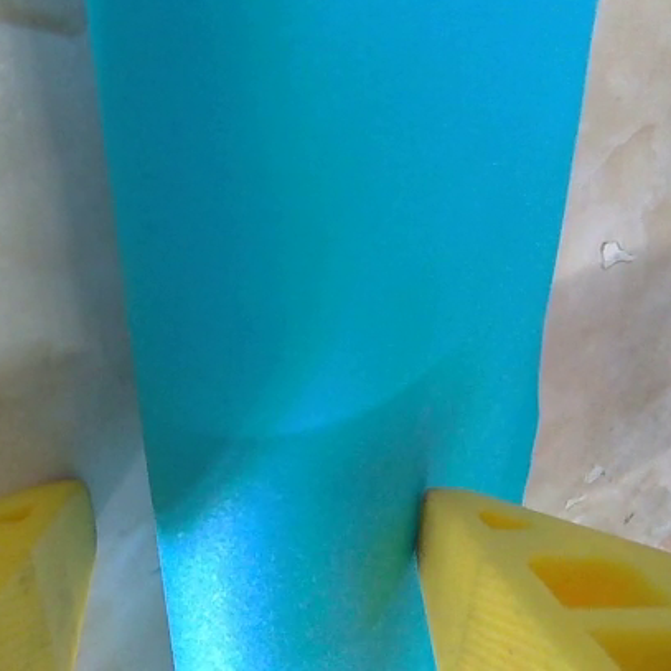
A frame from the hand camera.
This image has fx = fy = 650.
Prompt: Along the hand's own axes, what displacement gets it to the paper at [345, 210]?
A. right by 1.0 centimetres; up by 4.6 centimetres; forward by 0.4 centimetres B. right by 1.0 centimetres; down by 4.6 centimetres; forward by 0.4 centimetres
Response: A

